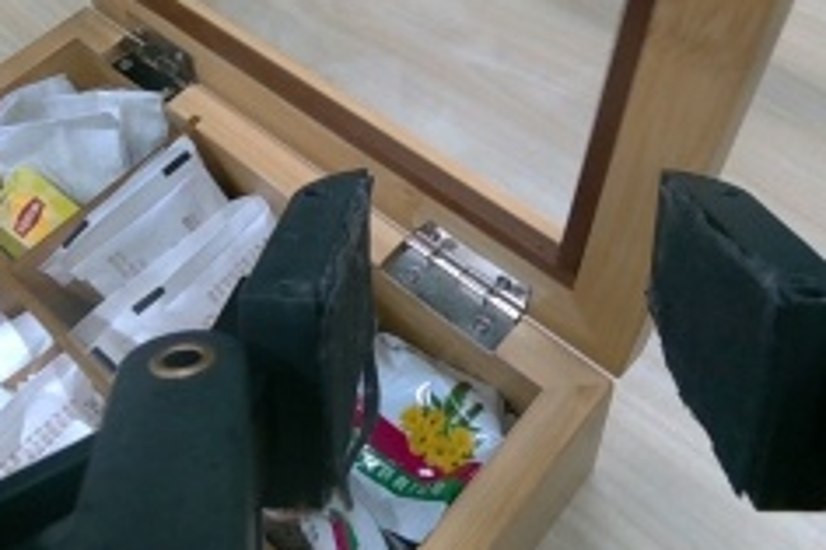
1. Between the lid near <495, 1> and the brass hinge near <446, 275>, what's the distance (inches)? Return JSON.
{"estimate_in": 8.0}
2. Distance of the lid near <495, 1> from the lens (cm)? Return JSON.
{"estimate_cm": 37.0}
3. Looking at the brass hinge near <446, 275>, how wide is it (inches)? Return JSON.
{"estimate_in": 0.7}
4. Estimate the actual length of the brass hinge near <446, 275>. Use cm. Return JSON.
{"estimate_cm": 3.7}
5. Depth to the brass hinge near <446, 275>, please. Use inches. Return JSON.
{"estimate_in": 7.9}
